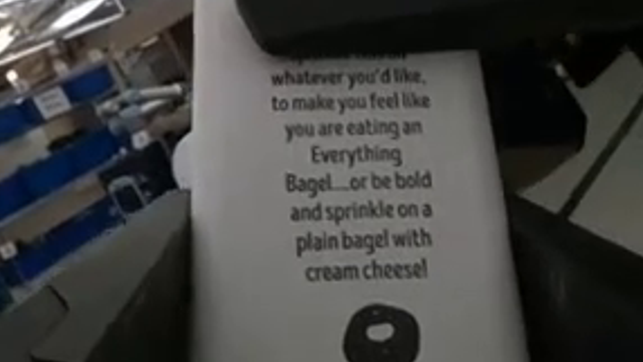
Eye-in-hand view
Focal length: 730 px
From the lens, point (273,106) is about 9.8 cm away.
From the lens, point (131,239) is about 8.7 cm away.
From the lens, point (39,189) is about 369.4 cm away.
